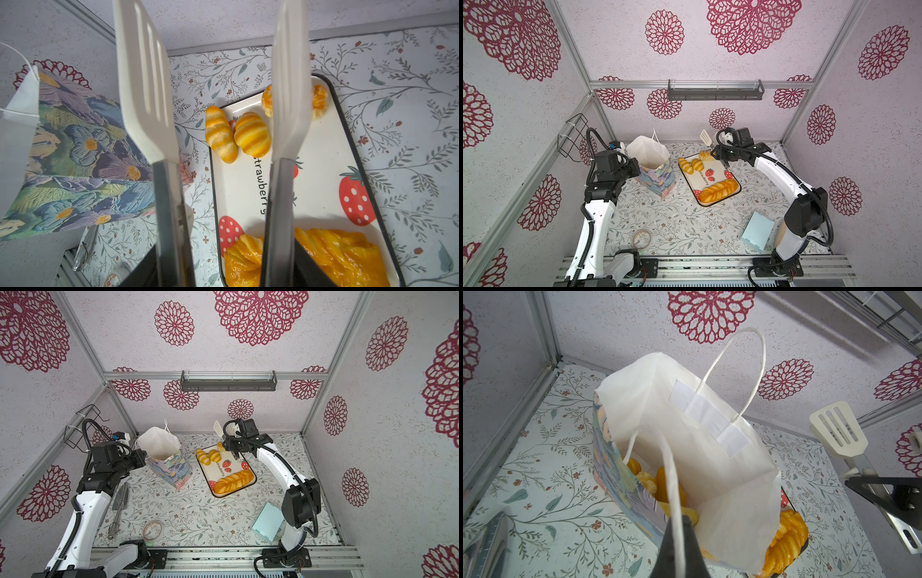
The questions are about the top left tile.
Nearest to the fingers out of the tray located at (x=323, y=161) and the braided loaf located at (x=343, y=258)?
the braided loaf
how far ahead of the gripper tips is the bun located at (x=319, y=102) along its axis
Roughly 199 mm ahead of the tips.
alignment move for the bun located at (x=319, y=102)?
Move 154 mm right and 20 mm up to align with the bun located at (x=319, y=102).
